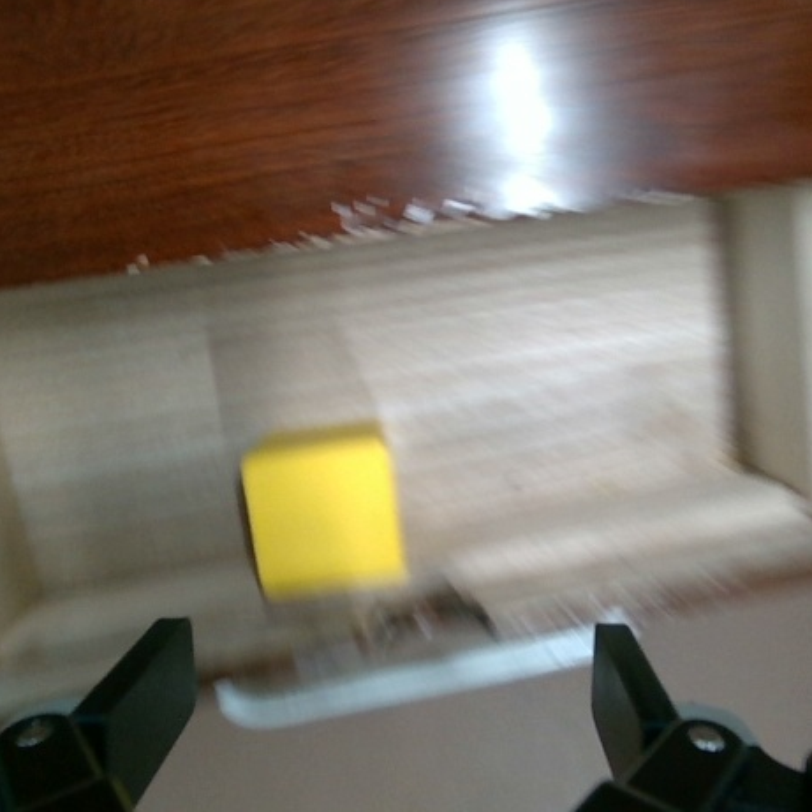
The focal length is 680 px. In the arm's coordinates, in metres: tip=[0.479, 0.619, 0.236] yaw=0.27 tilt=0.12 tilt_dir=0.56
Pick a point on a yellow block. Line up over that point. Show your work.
Yellow block: at (321, 495)
Going straight down, the gripper lands at: (387, 539)
Offset right in the picture ≈ -0.022 m
Offset up in the picture ≈ 0.017 m
Picture right, in the arm's axes = (cos(yaw), sin(yaw)) = (cos(0.27), sin(0.27)) = (0.964, 0.267)
Picture up, in the arm's axes = (-sin(yaw), cos(yaw)) = (-0.267, 0.964)
Move = offset right × picture right + offset up × picture up = -0.022 × (0.964, 0.267) + 0.017 × (-0.267, 0.964) = (-0.026, 0.011) m
Target = tip + move = (0.479, 0.619) + (-0.026, 0.011) = (0.453, 0.630) m
Length of the move = √((-0.026)² + 0.011²) = 0.028 m
Already lined up (within 0.02 m)? 0.028 ≥ 0.02, so no
